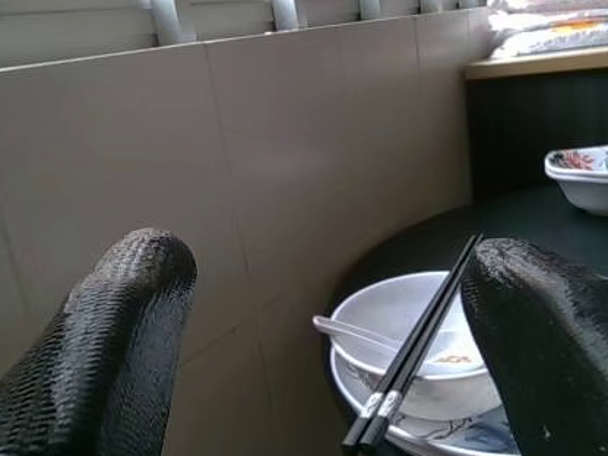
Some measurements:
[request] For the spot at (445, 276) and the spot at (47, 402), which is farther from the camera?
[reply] spot at (445, 276)
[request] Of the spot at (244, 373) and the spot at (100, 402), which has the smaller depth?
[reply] spot at (100, 402)
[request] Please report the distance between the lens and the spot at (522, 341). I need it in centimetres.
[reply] 8.3
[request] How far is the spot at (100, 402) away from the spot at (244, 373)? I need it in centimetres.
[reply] 46.0
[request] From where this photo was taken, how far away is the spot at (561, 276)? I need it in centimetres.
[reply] 8.0
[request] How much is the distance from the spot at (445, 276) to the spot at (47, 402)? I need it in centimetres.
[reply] 42.6
